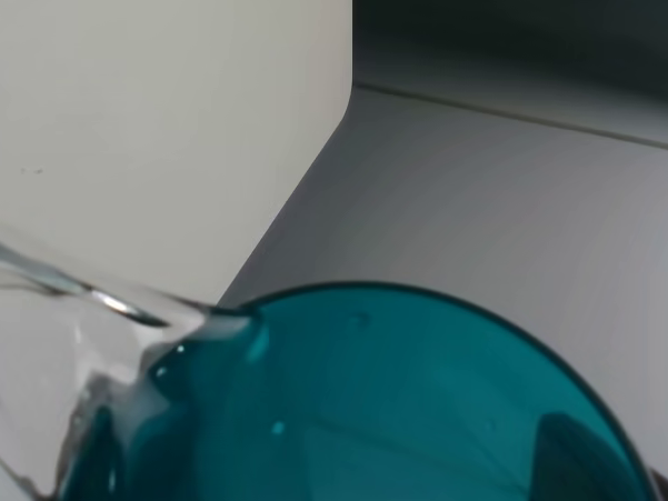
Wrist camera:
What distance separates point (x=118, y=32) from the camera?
Around 272mm

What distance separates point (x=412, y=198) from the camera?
Around 612mm

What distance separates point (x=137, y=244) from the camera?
Around 323mm

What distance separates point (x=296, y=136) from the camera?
Around 459mm

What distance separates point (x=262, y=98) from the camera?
Around 399mm

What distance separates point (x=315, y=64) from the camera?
Around 454mm

